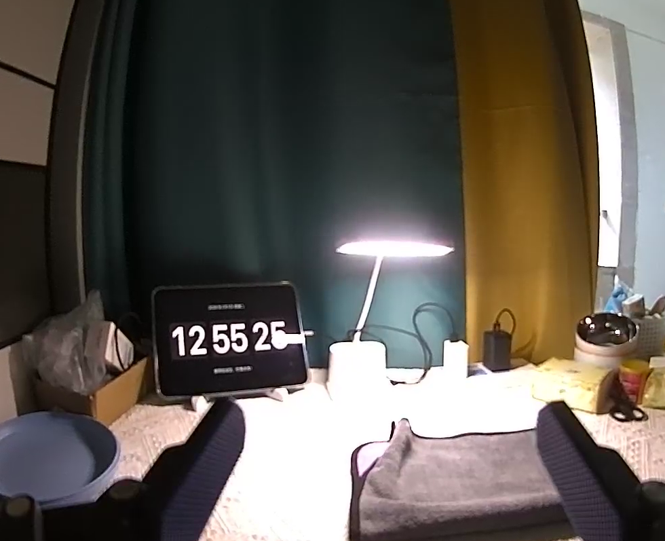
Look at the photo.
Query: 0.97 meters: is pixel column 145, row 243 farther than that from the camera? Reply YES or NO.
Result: NO.
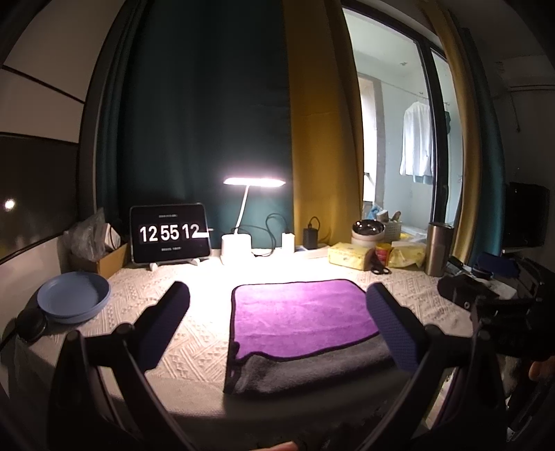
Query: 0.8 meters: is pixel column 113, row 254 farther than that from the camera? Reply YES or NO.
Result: NO.
